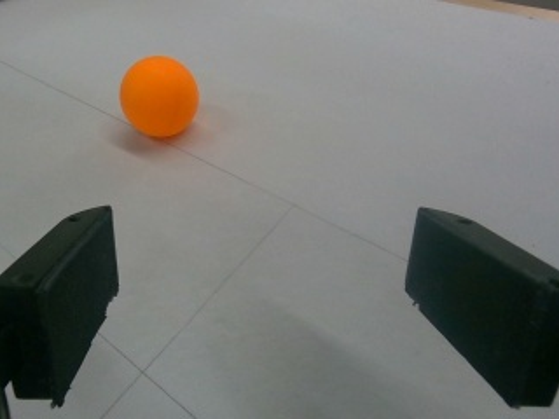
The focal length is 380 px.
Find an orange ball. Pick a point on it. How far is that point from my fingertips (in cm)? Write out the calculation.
Where the fingertips would meet: at (256, 231), depth ~ 11.2 cm
Orange ball: at (158, 91), depth ~ 18.0 cm
Forward = object depth - fingertip depth = 18.0 - 11.2 = 6.8 cm
Right of the fingertips ~ -4.1 cm
Down from the fingertips ~ -6.2 cm
Distance = sqrt(forward**2 + right**2 + down**2) = sqrt(6.8**2 + (-4.1)**2 + (-6.2)**2) = 10.1 cm
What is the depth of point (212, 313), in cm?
13.5
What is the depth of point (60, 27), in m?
0.317
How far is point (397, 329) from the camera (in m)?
0.130
